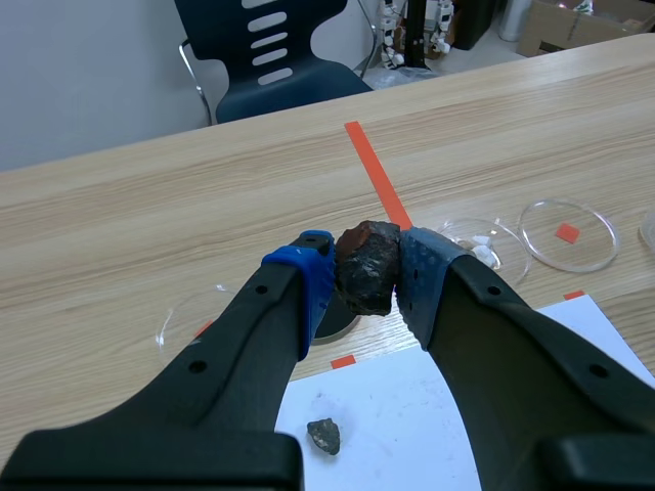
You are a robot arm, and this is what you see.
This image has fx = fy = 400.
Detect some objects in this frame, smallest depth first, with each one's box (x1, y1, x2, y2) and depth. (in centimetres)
- white paper sheet: [276, 296, 655, 491]; 30.2 cm
- red tape strip: [331, 355, 356, 369]; 33.6 cm
- black round disc: [314, 292, 357, 343]; 35.5 cm
- clear petri dish: [156, 284, 234, 366]; 37.2 cm
- clear petri dish: [436, 218, 531, 285]; 39.9 cm
- clear petri dish: [519, 198, 619, 273]; 40.2 cm
- red tape strip: [556, 223, 580, 244]; 40.3 cm
- red tape strip: [345, 122, 412, 230]; 45.3 cm
- dark blue chair: [175, 0, 372, 125]; 112.8 cm
- cardboard box: [517, 0, 655, 56]; 173.0 cm

